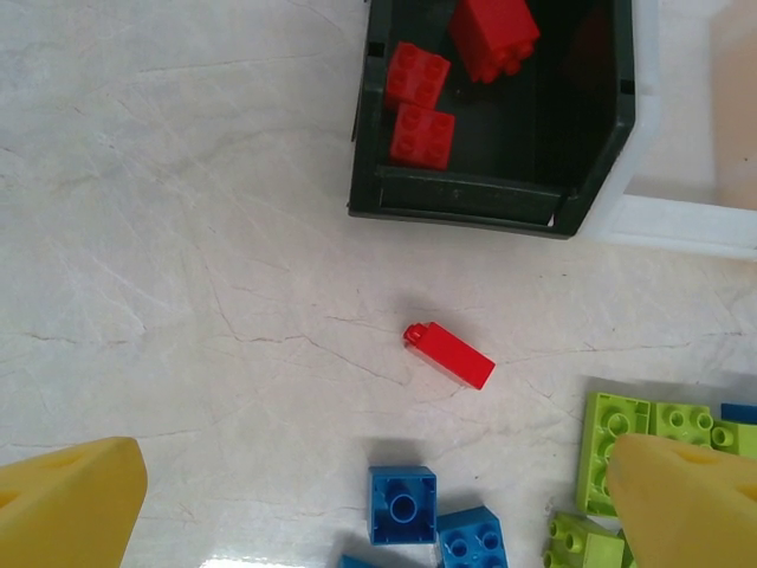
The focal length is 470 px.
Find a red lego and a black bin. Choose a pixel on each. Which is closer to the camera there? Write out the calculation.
Red lego: at (432, 340), depth ≈ 22.6 cm
Black bin: at (542, 133), depth ≈ 27.1 cm
Comparison: 22.6 < 27.1
Closer to the camera: red lego
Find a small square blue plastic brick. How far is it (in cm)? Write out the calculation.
Position in the image: (403, 491)
Opposite edges: (402, 468), (402, 543)
Apparent size = 543 - 468 = 75 px
True size ≈ 3.4 cm
Depth = focal length × true size / apparent size = 470 × 3.4 / 75 = 21.3 cm
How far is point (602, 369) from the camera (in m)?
0.267
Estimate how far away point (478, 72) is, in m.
0.267
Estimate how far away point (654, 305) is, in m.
0.276
